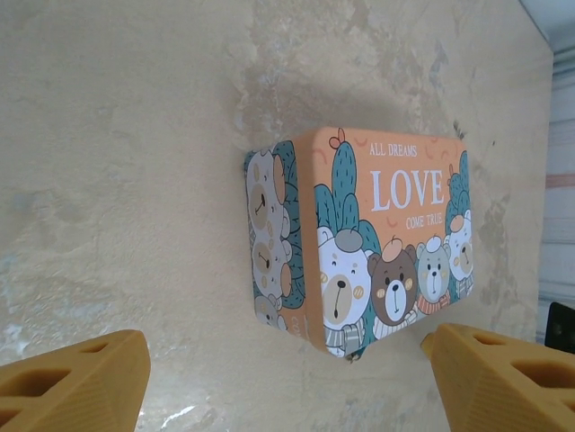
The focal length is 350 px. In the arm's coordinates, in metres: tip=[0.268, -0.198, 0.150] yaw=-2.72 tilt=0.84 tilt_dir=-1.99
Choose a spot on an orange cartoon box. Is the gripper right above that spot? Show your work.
Orange cartoon box: at (360, 213)
Where the gripper would land: (137, 288)
Error right in the picture ~ 0.103 m
Error up in the picture ~ 0.044 m
Picture right, in the arm's axes = (cos(yaw), sin(yaw)) = (cos(-2.72), sin(-2.72)) = (-0.912, -0.409)
Picture up, in the arm's axes = (-sin(yaw), cos(yaw)) = (0.409, -0.912)
Move = error right * picture right + error up * picture up = 0.103 * (-0.912, -0.409) + 0.044 * (0.409, -0.912) = (-0.076, -0.082) m
Goal = tip + move = (0.268, -0.198) + (-0.076, -0.082) = (0.192, -0.280) m
Length of the move = sqrt((-0.076)**2 + (-0.082)**2) = 0.112 m
Lined up (within 0.02 m)? 0.112 >= 0.02, so no
